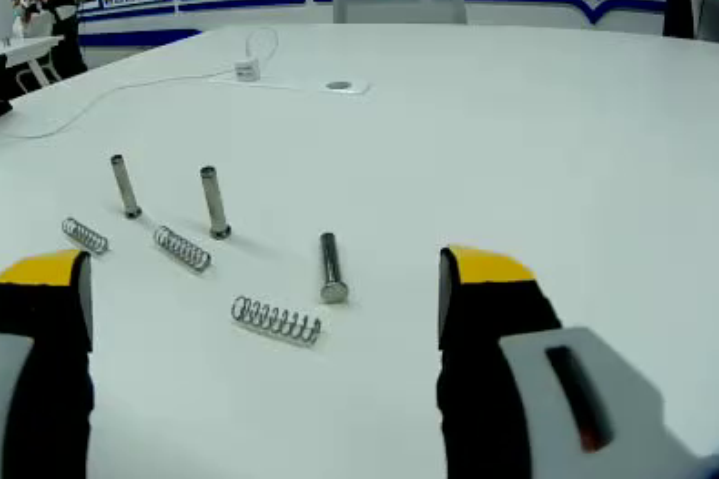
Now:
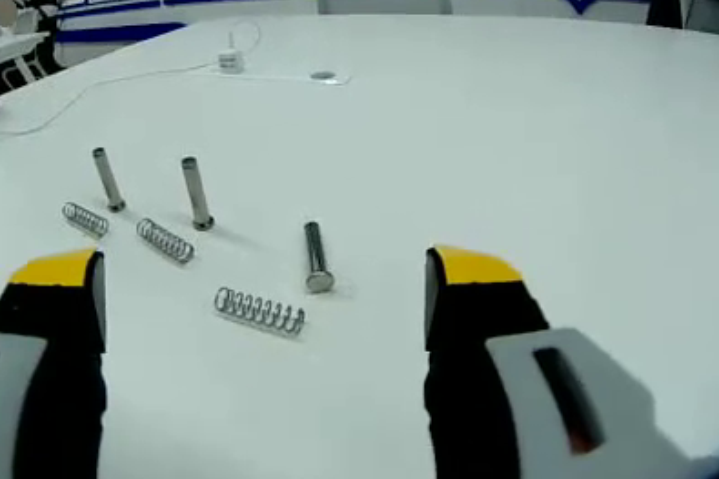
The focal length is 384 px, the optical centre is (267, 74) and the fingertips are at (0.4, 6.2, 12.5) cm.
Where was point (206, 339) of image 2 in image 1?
[221, 349]
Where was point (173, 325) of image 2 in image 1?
[189, 333]
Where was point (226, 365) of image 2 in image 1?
[241, 374]
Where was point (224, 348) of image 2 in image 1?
[239, 358]
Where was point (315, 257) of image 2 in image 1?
[330, 268]
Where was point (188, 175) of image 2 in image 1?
[206, 184]
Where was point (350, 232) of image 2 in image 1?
[364, 240]
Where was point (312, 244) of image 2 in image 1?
[328, 255]
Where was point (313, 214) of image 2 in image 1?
[329, 225]
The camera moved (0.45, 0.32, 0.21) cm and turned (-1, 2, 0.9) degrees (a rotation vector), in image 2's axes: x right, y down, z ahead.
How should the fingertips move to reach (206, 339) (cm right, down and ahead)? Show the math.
In image 1: (221, 349)
Lens distortion: too large to triangulate
Estimated depth ≈ 17.4 cm
Right of the camera ≈ -3.3 cm
Down from the camera ≈ 14.7 cm
From the fingertips = (right, down, depth) - fingertips = (-3.3, 14.7, 17.4) - (0.4, 6.2, 12.5) = (-3.7, 8.5, 4.9) cm
Would the fingertips close on that exact spot? no
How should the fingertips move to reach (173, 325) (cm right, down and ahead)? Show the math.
In image 1: (189, 333)
Lens distortion: too large to triangulate
Estimated depth ≈ 18.5 cm
Right of the camera ≈ -5.4 cm
Down from the camera ≈ 14.6 cm
From the fingertips = (right, down, depth) - fingertips = (-5.4, 14.6, 18.5) - (0.4, 6.2, 12.5) = (-5.8, 8.4, 6.0) cm
Would the fingertips close on that exact spot? no
